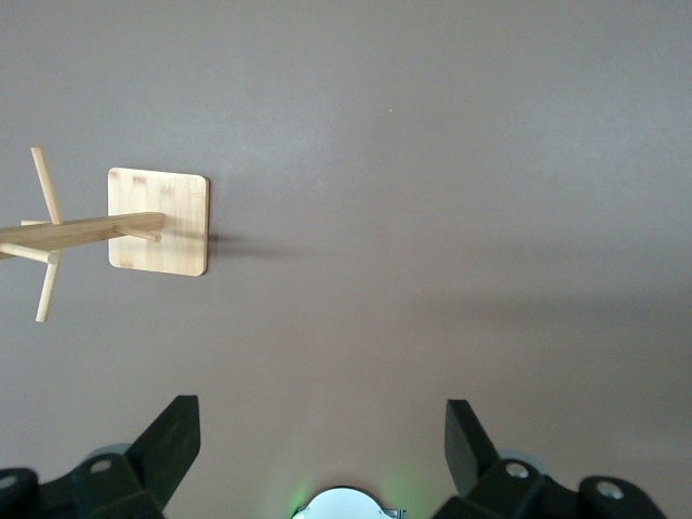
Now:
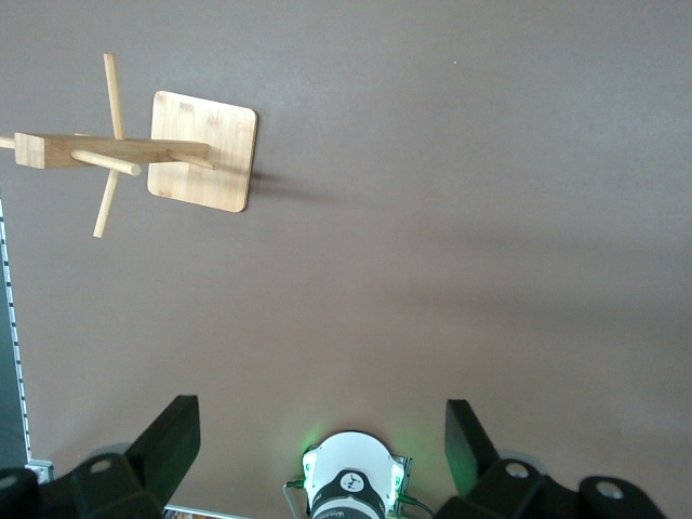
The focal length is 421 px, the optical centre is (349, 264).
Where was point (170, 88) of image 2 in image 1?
[122, 164]
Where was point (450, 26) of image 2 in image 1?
[381, 77]
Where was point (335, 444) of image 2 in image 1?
[323, 504]
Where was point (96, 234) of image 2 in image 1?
[39, 319]
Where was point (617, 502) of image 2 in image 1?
on the gripper
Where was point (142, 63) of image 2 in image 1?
[94, 143]
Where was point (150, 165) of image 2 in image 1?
[109, 241]
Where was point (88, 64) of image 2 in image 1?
[43, 150]
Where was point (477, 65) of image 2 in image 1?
[413, 110]
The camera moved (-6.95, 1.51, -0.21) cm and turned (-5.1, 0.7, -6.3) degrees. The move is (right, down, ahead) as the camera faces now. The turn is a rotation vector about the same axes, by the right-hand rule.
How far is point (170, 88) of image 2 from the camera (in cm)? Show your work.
Match in image 1: (122, 164)
Lens distortion: small
Without the rotation = (122, 164) rotated by (5.1, -0.7, 6.3) degrees = (124, 97)
Disparity in x = 124 - 170 = -46 px
Pixels from centre = 124 - 349 = -225 px
Depth = (focal length * move right - pixels from centre * move ahead) / disparity = (421 * (-6.95) - (-225) * (-0.21)) / (-46) = (-2925.95 - 47.25) / (-46) = -2973.2 / (-46) = 64.6 cm
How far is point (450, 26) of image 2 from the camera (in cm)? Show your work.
Match in image 1: (381, 77)
Lens distortion: small
Without the rotation = (381, 77) rotated by (5.1, -0.7, 6.3) degrees = (400, 35)
Disparity in x = 400 - 450 = -50 px
Pixels from centre = 400 - 349 = 51 px
Depth = (focal length * move right - pixels from centre * move ahead) / disparity = (421 * (-6.95) - 51 * (-0.21)) / (-50) = (-2925.95 - (-10.71)) / (-50) = -2915.24 / (-50) = 58.3 cm
